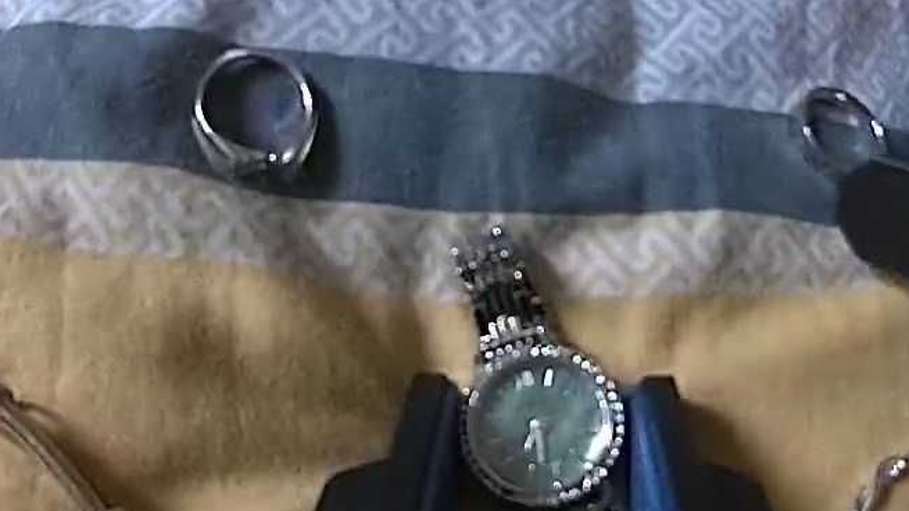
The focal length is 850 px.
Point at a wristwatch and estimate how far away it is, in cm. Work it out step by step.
Position in the image: (546, 424)
Edges: (506, 501), (625, 414)
Size in pixels = sqrt((625 - 506)**2 + (501 - 414)**2) = 147 px
Real size ~ 1.9 cm
Distance = focal length * real size / size in pixels = 850 * 1.9 / 147 = 11.0 cm
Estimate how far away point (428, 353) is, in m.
0.109
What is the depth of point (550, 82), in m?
0.140
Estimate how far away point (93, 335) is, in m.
0.097
